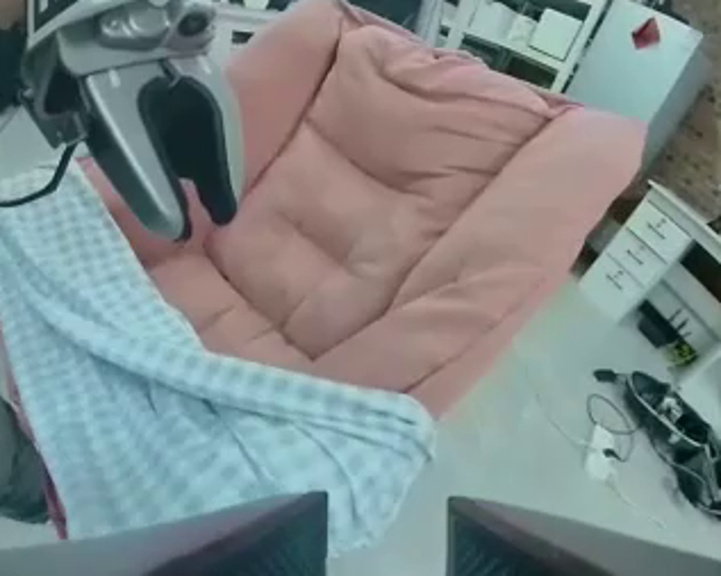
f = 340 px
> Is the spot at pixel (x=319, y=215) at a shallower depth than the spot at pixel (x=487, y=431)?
yes
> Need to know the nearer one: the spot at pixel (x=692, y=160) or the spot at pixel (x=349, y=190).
the spot at pixel (x=349, y=190)
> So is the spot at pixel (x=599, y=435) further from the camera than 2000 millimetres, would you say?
no
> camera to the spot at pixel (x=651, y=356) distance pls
1485 millimetres
